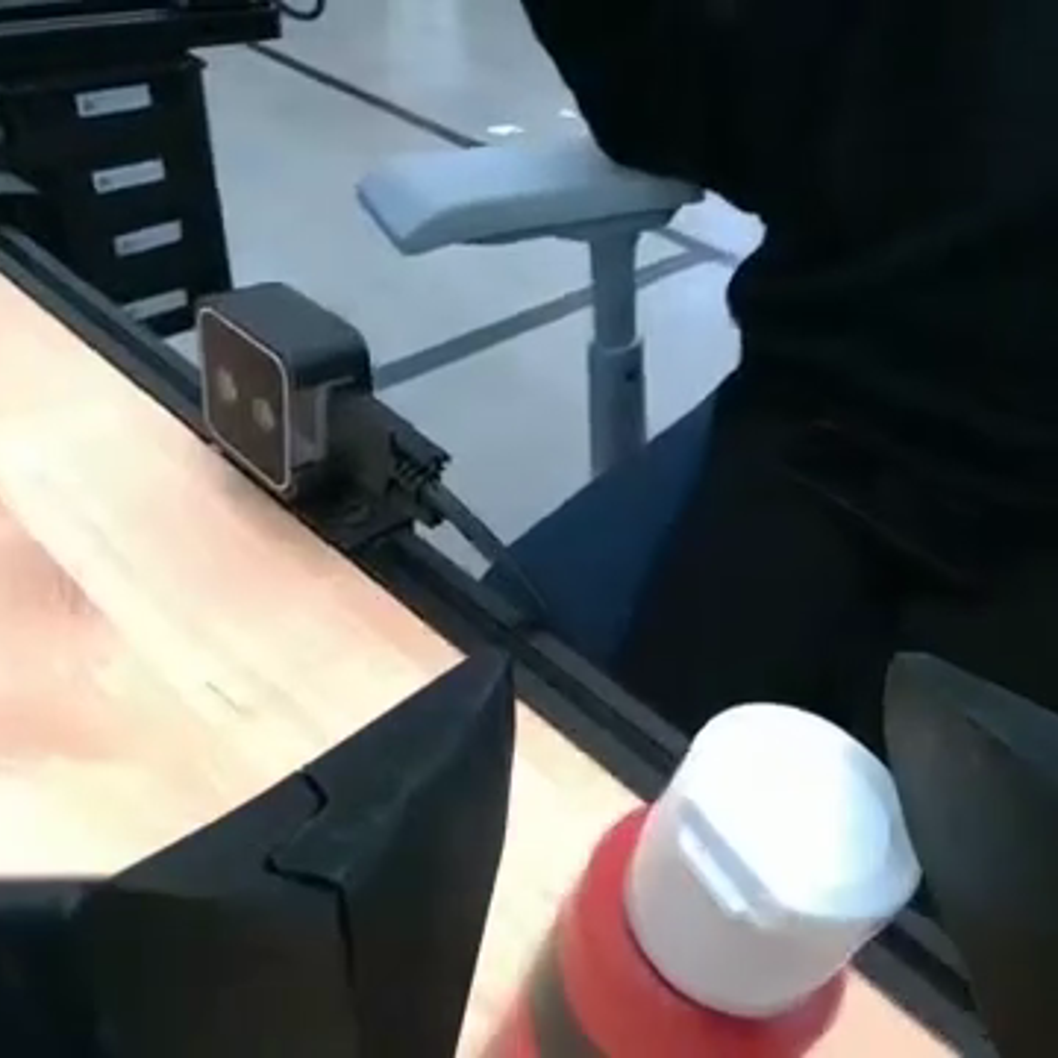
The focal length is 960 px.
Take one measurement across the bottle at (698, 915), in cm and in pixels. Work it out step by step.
Physical size ≈ 3.7 cm
Opposite edges: (593, 850), (838, 1002)
Apparent size = √((838 − 593)² + (1002 − 850)²) = 288 px
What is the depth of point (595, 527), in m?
0.739
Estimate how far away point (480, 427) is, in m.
1.704
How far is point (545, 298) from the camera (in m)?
2.136
